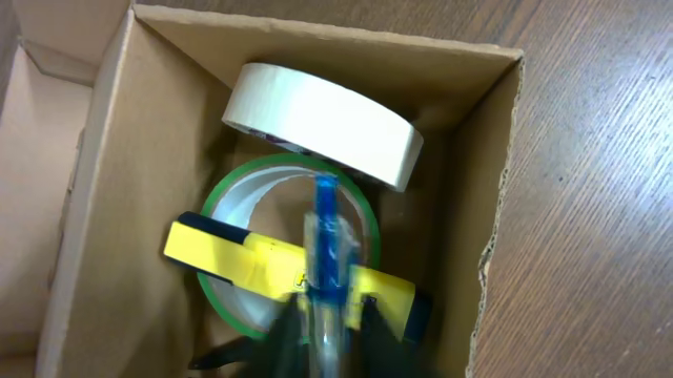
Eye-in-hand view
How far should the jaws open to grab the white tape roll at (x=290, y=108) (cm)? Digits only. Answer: 2.5
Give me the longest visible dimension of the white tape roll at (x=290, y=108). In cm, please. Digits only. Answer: 8.1
